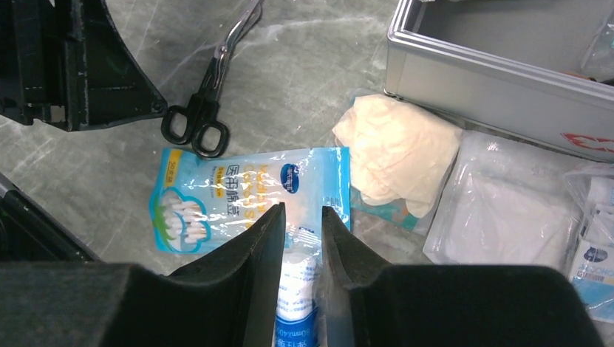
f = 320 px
[request] Does the spot at (187,47) appear closer to the camera than the spot at (47,64) in this picture?
[reply] no
[request] Does the spot at (355,86) appear closer to the camera than the spot at (73,118) in this picture?
[reply] no
[request] Does the spot at (585,188) appear closer to the camera than the spot at (461,52) in this picture?
[reply] no
[request] camera to the spot at (594,49) distance pls
I need it in metres. Leave out the unit.
[reply] 0.209
